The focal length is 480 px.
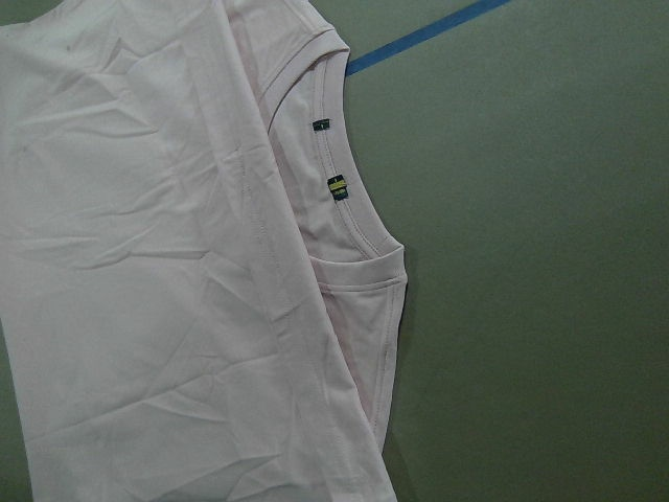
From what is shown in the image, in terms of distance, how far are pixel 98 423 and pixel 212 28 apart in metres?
0.332

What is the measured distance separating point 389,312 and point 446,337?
0.132 feet

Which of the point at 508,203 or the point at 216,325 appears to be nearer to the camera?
the point at 508,203

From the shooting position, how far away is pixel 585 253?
29.1cm

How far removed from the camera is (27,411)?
41.4 cm

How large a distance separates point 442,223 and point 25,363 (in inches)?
14.75

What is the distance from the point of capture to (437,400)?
309mm

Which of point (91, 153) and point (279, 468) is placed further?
point (91, 153)

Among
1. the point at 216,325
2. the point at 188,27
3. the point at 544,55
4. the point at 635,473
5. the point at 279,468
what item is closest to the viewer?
the point at 635,473

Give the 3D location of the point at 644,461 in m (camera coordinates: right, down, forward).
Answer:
(0.173, 0.119, 0.269)

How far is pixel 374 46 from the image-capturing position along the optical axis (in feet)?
1.146

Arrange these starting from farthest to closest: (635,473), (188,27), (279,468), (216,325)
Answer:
(188,27)
(216,325)
(279,468)
(635,473)

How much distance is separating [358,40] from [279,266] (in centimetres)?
17.5

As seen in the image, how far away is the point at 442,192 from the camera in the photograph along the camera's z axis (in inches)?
12.70

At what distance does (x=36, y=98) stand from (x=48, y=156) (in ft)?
0.205

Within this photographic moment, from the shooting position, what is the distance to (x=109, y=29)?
1.424 feet

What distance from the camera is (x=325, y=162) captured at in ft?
1.151

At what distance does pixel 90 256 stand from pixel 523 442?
36.0 centimetres

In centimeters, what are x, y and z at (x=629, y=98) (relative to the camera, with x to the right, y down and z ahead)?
(17.8, -9.1, 29.3)

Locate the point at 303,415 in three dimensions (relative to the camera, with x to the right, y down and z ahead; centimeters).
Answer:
(-2.2, 11.5, 33.5)

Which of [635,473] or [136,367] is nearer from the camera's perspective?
[635,473]

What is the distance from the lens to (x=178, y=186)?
15.32 inches

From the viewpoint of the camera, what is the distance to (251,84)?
0.377 meters
